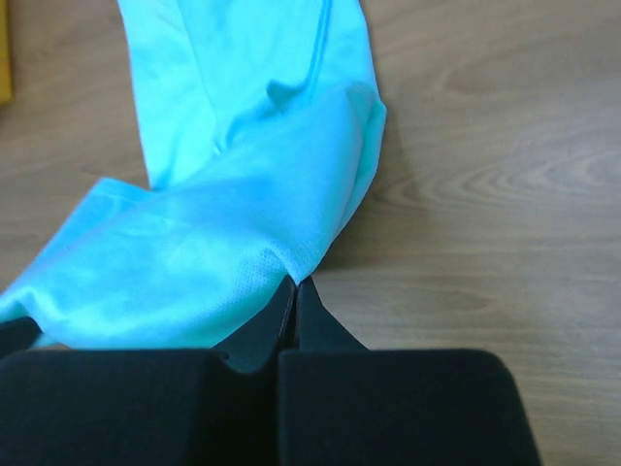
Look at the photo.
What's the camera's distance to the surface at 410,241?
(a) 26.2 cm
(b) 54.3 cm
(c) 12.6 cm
(a)
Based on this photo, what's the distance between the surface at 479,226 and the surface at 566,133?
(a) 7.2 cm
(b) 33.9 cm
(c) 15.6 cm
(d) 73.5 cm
(a)
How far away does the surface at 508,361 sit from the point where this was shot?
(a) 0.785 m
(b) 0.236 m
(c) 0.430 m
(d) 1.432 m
(b)
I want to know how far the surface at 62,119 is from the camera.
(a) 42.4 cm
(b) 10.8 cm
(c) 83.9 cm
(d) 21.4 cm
(a)
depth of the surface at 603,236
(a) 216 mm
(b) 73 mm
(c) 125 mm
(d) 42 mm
(a)
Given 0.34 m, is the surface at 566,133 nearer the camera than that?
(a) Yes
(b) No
(a)
